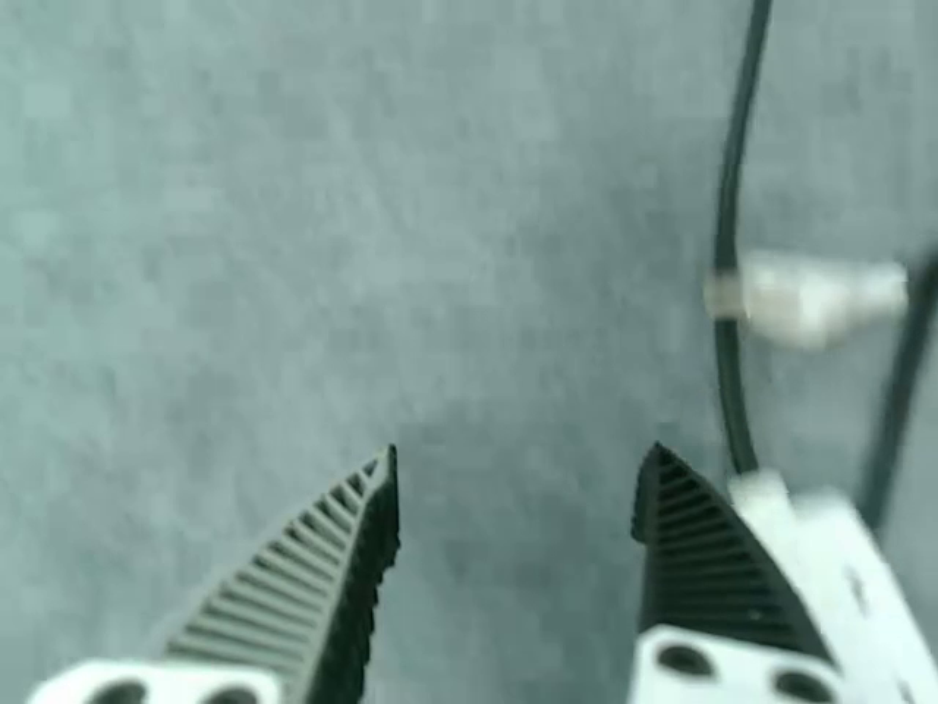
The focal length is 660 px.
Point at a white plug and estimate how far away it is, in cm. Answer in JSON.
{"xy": [802, 301], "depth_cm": 15.2}
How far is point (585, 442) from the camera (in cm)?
15.7
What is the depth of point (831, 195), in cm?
18.1
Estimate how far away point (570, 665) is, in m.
0.145
